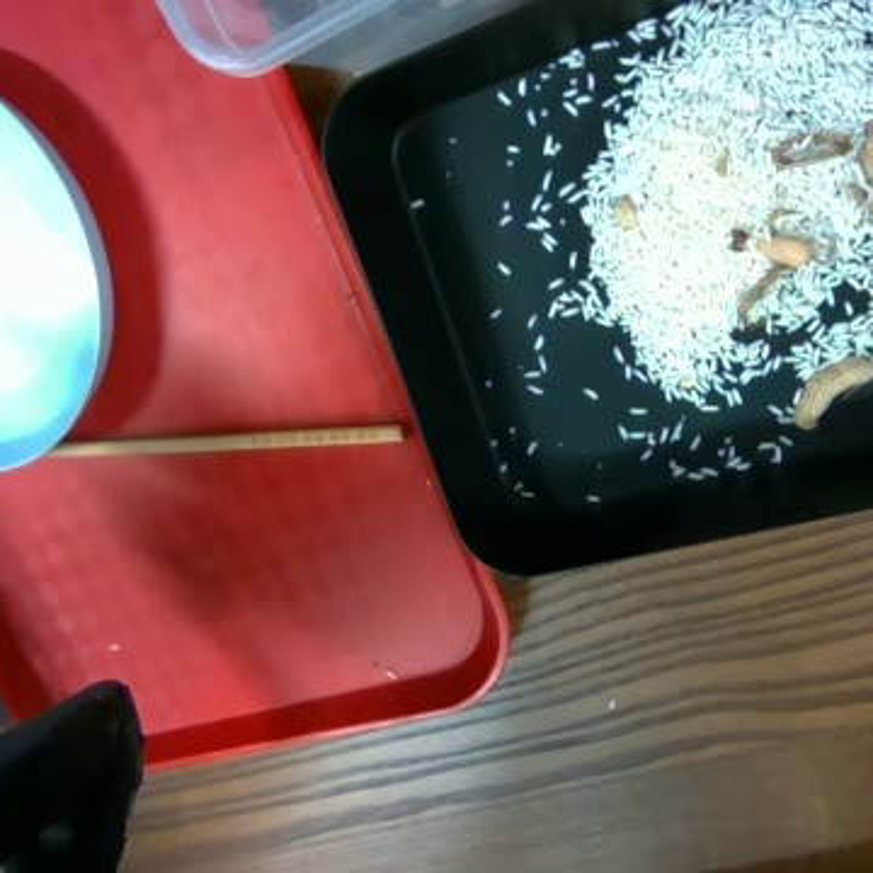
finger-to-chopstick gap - 27.9 centimetres
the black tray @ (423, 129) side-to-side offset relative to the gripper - left by 3.7 centimetres
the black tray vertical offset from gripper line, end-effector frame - up by 5.3 centimetres
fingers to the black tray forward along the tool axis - 24.4 centimetres
